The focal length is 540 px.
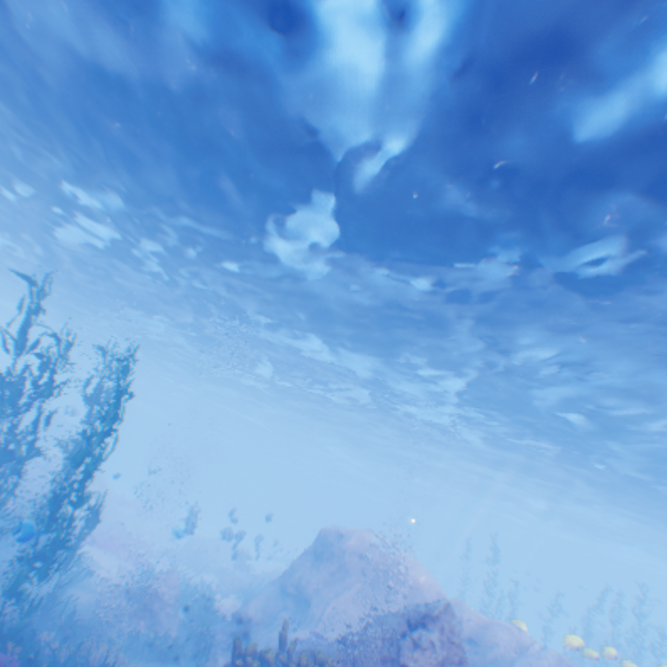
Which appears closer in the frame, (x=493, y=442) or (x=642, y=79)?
(x=642, y=79)

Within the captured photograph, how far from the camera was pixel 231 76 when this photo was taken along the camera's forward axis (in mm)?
10997

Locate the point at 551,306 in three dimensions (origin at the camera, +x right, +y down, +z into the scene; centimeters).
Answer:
(585, -66, 1457)

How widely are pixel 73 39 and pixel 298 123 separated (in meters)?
4.95

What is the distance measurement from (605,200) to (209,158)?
9.16 m

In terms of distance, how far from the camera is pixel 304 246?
648 inches

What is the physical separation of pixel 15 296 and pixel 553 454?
38952 millimetres

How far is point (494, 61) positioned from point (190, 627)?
1978cm

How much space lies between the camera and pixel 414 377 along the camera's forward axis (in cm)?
2453

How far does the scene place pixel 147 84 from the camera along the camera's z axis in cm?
1217

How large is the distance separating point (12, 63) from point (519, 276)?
13186 millimetres

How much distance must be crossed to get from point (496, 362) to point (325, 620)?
35.8ft

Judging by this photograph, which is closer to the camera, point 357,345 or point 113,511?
point 357,345

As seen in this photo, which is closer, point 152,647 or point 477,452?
point 152,647

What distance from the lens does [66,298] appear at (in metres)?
35.1

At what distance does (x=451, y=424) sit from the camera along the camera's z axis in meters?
30.1

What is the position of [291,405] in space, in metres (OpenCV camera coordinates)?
(-3.39, 5.93, 42.77)

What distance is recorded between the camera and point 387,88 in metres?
9.86

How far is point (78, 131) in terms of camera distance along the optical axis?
49.4 ft

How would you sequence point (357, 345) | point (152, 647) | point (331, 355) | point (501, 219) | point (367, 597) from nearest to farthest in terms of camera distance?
point (501, 219) → point (152, 647) → point (367, 597) → point (357, 345) → point (331, 355)

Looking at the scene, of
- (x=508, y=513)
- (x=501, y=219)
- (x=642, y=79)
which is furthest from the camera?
(x=508, y=513)

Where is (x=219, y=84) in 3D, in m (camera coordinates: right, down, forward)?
(-2.31, -4.95, 11.34)

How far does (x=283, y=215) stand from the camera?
1527 centimetres
